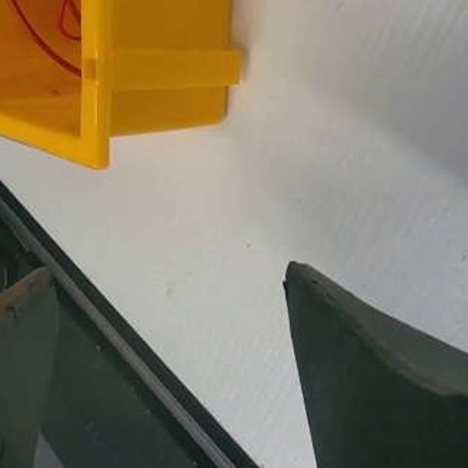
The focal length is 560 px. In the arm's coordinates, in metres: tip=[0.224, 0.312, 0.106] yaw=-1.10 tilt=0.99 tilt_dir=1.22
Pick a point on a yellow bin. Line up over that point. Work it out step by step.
Yellow bin: pixel (157, 64)
Where the gripper would land: (354, 218)
Error right in the image ≈ -0.053 m
Error up in the image ≈ 0.057 m
Image right, in the arm's axes = (cos(yaw), sin(yaw)) = (cos(-1.10), sin(-1.10)) = (0.454, -0.891)
Image up, in the arm's axes = (-sin(yaw), cos(yaw)) = (0.891, 0.454)
Move = error right × image right + error up × image up = -0.053 × (0.454, -0.891) + 0.057 × (0.891, 0.454) = (0.027, 0.073) m
Target = tip + move = (0.224, 0.312) + (0.027, 0.073) = (0.251, 0.385) m
Length of the move = √(0.027² + 0.073²) = 0.078 m
Already lined up (within 0.02 m)? 0.078 ≥ 0.02, so no
